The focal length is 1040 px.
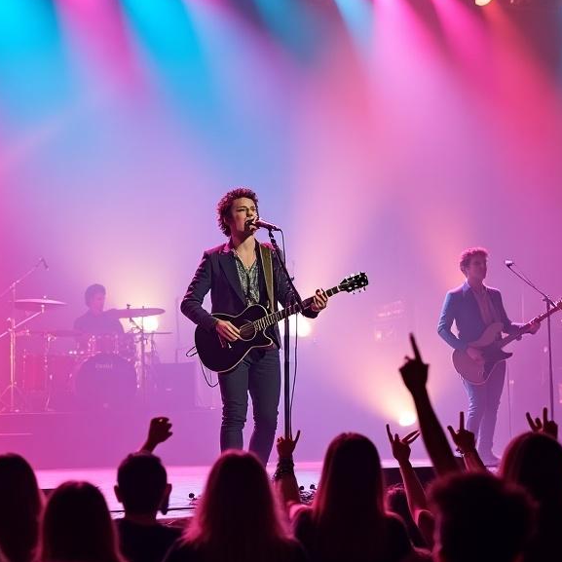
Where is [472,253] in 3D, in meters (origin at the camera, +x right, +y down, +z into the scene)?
(1.81, -0.25, 9.83)

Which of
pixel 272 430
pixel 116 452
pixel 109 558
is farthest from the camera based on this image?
pixel 116 452

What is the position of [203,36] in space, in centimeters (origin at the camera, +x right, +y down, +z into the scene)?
(-98, -305, 1319)

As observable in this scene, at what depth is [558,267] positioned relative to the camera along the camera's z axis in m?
13.6

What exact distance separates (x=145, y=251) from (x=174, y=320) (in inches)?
44.9

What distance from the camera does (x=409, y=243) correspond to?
14.6m

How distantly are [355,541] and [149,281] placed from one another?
1262 cm

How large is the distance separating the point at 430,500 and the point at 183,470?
831cm

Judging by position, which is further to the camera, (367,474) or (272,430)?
(272,430)

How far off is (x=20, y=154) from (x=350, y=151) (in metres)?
4.37

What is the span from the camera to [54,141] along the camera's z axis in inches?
545

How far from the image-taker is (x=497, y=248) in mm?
14139

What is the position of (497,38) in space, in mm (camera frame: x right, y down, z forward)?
(2697, -3018, 13224)

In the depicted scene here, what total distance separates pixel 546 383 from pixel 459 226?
8.42 ft

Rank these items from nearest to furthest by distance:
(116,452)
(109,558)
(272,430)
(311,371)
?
1. (109,558)
2. (272,430)
3. (116,452)
4. (311,371)

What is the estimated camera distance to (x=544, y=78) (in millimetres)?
13307

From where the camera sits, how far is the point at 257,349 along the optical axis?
6.78 meters

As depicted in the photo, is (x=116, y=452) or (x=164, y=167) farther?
(x=164, y=167)

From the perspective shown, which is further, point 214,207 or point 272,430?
point 214,207

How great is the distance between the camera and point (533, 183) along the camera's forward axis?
13.7m

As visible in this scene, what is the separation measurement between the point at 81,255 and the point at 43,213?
901 millimetres

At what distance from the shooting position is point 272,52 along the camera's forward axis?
1339 centimetres

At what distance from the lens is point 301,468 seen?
9.94 m
